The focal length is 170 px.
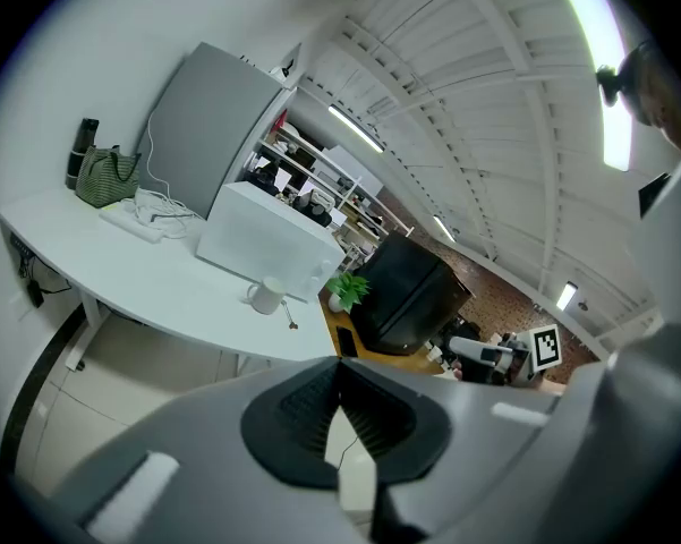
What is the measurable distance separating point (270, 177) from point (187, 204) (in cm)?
167.8

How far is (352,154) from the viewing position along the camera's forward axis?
360.0 centimetres

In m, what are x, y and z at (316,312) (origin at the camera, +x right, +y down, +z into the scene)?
(-0.095, 0.162, 0.671)

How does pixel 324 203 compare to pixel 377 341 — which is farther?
pixel 324 203

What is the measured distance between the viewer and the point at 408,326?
2.307 ft

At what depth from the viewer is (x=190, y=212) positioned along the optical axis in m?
0.59

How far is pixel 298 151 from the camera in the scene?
4.09 m

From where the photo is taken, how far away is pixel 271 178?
2.05 meters

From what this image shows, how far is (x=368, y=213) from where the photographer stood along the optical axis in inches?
147.88

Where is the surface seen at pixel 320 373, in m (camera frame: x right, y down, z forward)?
(-0.011, 0.056, 0.086)

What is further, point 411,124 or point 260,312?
point 411,124

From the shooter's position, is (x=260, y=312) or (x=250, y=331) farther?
(x=260, y=312)

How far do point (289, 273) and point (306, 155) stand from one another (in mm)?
4948

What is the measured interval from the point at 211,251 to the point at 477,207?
3966mm

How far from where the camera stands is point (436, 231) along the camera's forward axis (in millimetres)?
4960

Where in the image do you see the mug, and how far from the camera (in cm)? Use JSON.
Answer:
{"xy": [265, 295], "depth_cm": 45.2}

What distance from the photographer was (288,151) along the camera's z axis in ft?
11.06

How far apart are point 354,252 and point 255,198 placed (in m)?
3.26
